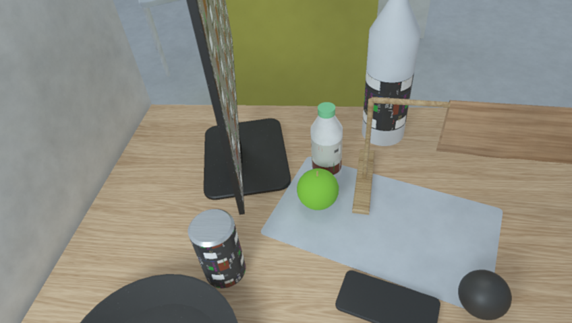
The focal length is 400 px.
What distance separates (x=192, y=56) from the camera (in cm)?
263.5

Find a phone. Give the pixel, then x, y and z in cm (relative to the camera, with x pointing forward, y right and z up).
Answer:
(384, 301), at (58.5, 14.4, -20.4)

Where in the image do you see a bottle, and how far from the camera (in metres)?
(326,140), 0.701 metres

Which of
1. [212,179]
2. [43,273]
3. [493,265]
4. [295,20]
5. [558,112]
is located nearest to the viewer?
[558,112]

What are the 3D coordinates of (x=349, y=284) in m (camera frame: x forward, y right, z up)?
(0.608, 0.095, -0.186)

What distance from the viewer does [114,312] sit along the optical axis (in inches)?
23.08

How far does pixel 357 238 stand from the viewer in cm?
67.5

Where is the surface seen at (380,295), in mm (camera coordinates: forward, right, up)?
(592, 140, -197)

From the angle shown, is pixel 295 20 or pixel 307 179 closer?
pixel 307 179

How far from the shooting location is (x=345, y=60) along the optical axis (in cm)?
188.4

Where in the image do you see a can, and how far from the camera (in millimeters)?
(217, 247), 550 millimeters

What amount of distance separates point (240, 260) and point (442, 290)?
304 millimetres

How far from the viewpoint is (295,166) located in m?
0.811

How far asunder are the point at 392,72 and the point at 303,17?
115.5 cm

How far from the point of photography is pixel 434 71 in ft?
7.554

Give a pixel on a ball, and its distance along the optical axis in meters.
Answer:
(484, 295), 0.526 meters

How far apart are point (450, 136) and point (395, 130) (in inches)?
6.90

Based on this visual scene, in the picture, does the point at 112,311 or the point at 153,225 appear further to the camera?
the point at 153,225

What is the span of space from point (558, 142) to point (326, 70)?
140.6cm

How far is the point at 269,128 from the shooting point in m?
0.888

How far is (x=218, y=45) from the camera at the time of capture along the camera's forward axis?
1.705 ft
